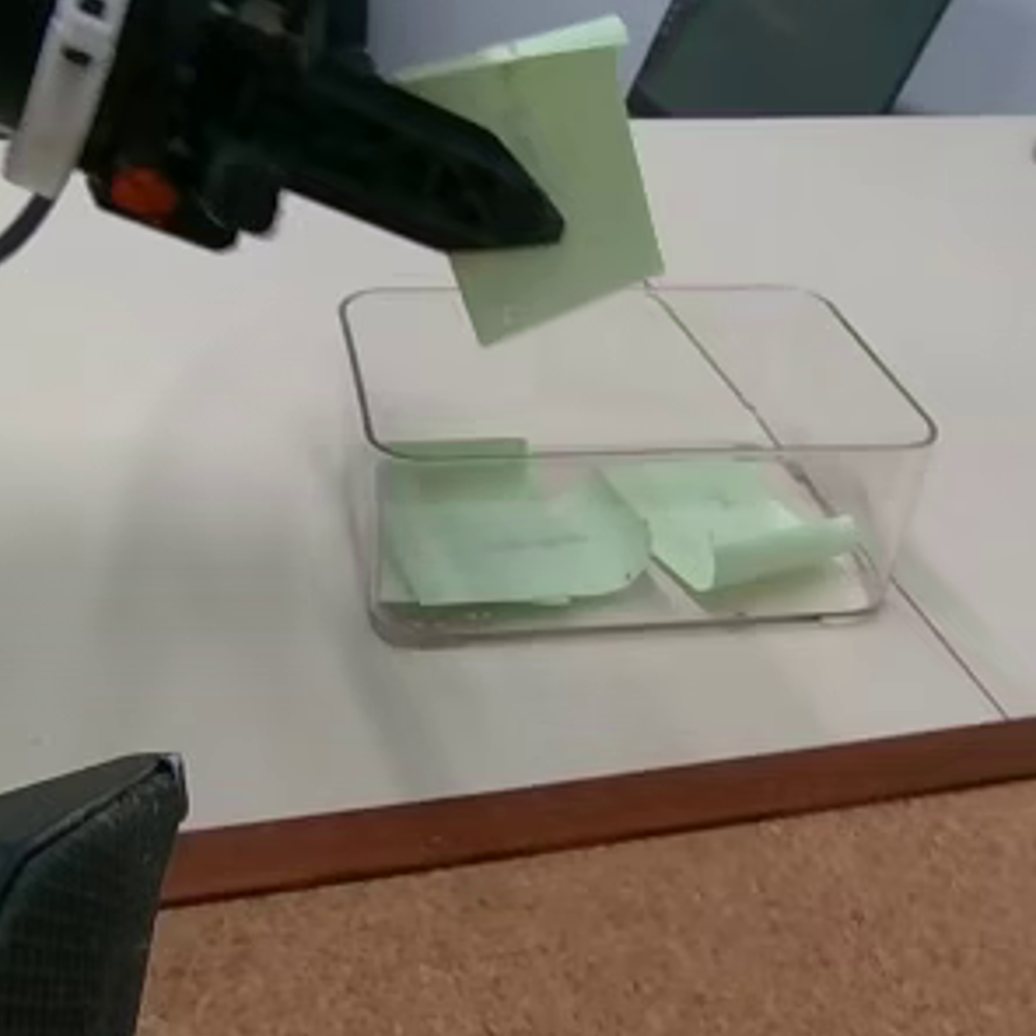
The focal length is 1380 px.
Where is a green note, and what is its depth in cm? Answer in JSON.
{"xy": [551, 134], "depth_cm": 29.3}
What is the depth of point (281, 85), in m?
0.260
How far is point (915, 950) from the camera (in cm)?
28.1
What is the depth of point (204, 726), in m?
0.327
